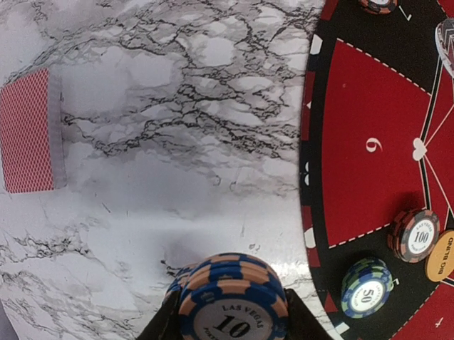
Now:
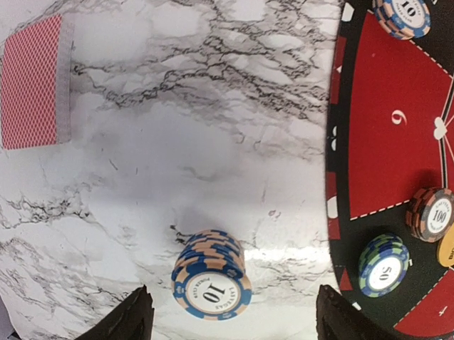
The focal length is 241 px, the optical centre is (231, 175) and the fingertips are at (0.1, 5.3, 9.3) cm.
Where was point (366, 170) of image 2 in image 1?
[342, 200]
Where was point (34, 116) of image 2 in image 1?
[32, 165]
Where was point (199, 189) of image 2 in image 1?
[183, 228]
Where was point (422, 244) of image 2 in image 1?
[407, 264]
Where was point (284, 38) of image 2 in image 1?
[253, 80]
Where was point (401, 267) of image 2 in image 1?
[384, 289]
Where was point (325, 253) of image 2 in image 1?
[307, 279]
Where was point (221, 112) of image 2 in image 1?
[198, 157]
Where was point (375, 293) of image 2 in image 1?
[358, 314]
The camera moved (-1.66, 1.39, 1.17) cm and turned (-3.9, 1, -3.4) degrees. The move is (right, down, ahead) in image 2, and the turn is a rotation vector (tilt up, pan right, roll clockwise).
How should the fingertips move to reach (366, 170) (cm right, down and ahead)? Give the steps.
In image 1: (342, 200)
Lens distortion: too large to triangulate
Depth ≈ 13.7 cm
Right of the camera ≈ 8.6 cm
Down from the camera ≈ -0.4 cm
From the fingertips = (right, down, depth) - fingertips = (8.6, -0.4, 13.7) - (0.1, 5.3, 9.3) = (8.5, -5.7, 4.4) cm
If I closed now, would that point be between the fingertips? no
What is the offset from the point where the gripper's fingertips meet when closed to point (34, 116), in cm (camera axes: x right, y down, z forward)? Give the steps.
In image 1: (32, 165)
Lens distortion: too large to triangulate
Depth ≈ 12.0 cm
Right of the camera ≈ -13.1 cm
Down from the camera ≈ -3.9 cm
From the fingertips = (right, down, depth) - fingertips = (-13.1, -3.9, 12.0) - (0.1, 5.3, 9.3) = (-13.2, -9.2, 2.7) cm
If I closed now, would that point be between the fingertips? no
